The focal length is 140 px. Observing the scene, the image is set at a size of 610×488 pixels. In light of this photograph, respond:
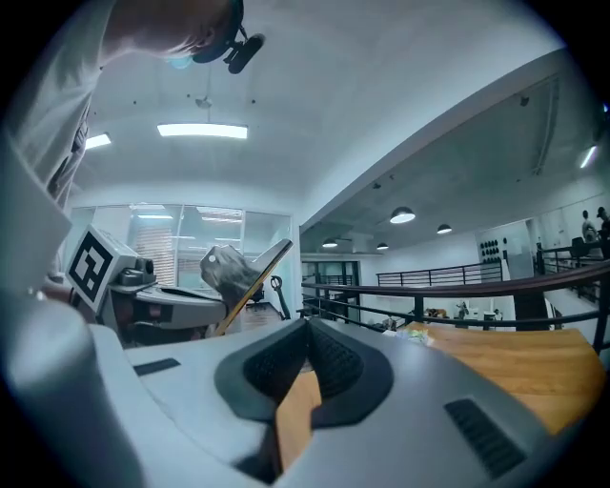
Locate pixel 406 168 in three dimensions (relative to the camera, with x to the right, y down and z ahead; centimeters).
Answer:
(228.7, -184.4, 272.6)

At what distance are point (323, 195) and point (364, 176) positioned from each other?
79.6 centimetres

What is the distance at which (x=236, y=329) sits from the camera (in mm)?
2101

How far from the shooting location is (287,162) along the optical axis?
9.329 feet

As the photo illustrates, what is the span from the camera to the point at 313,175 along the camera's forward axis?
2.49 metres

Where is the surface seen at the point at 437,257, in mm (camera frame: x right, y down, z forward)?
(5402, 442, 4798)

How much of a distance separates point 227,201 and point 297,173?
1627mm

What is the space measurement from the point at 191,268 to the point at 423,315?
294.7 cm

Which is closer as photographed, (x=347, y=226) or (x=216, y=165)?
(x=216, y=165)

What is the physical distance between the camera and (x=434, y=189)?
329.5cm

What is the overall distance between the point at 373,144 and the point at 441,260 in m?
6.13

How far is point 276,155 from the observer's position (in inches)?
104.98

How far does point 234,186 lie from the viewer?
93.39 inches

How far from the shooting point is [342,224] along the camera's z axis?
20.240 feet

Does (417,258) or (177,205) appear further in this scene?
(417,258)

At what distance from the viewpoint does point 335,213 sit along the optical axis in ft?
16.89

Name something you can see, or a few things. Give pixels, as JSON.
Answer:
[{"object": "clip", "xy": [234, 271]}]

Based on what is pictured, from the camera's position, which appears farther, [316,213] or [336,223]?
[336,223]
